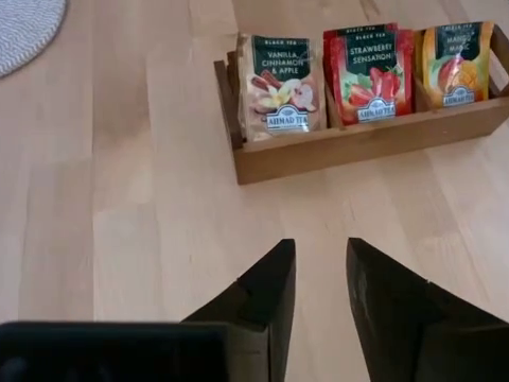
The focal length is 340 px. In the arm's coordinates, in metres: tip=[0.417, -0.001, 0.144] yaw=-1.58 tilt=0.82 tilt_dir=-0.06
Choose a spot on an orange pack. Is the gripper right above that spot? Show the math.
Orange pack: pixel (454, 65)
Spot straight below the gripper: (296, 318)
Offset right in the picture ≈ 0.126 m
Offset up in the picture ≈ 0.188 m
Picture right, in the arm's axes = (cos(yaw), sin(yaw)) = (cos(-1.58), sin(-1.58)) = (-0.009, -1.000)
Picture up, in the arm's axes = (-sin(yaw), cos(yaw)) = (1.000, -0.009)
Move = offset right · picture right + offset up · picture up = 0.126 · (-0.009, -1.000) + 0.188 · (1.000, -0.009) = (0.187, -0.128) m
New position = tip + move = (0.417, -0.001) + (0.187, -0.128) = (0.604, -0.129) m
Length of the move = √(0.187² + (-0.128)²) = 0.227 m
Lined up (within 0.02 m)? 0.227 ≥ 0.02, so no
